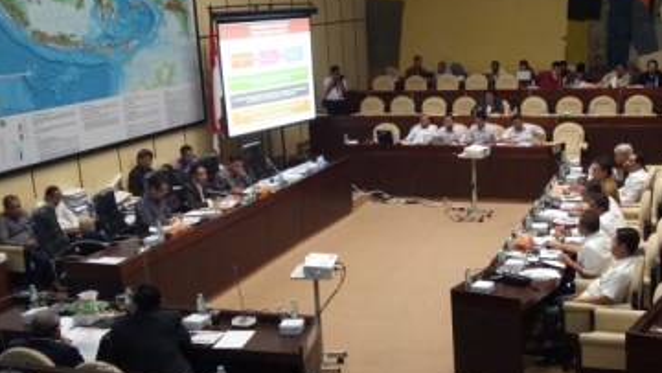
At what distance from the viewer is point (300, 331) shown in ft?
17.8

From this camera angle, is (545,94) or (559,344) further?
(545,94)

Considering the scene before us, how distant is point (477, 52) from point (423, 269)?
974 cm

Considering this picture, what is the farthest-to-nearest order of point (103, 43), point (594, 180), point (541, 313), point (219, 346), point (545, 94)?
point (545, 94), point (103, 43), point (594, 180), point (541, 313), point (219, 346)

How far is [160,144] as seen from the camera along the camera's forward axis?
11.5m

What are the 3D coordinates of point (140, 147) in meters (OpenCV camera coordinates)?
(-2.33, -0.47, 11.13)

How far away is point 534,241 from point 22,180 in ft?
17.3

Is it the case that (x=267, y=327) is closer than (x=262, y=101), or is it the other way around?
(x=267, y=327)

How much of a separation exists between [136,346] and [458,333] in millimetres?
2317

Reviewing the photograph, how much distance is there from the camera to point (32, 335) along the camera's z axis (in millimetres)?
5533

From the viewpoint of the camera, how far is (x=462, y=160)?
12015mm

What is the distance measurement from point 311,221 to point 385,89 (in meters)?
6.98

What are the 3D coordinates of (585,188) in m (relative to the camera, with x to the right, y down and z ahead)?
(2.41, 0.01, 8.15)

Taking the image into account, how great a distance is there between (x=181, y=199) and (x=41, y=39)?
217 cm

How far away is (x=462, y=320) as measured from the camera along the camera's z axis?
6.12 metres

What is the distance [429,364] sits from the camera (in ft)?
21.4

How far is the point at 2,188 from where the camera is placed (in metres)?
9.04

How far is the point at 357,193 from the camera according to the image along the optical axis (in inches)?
499

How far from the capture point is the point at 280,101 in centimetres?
1237

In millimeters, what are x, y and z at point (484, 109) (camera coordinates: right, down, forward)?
(2422, -1217, 13763)

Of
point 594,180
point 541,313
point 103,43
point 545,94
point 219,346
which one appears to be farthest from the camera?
point 545,94

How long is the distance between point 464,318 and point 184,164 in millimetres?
5331
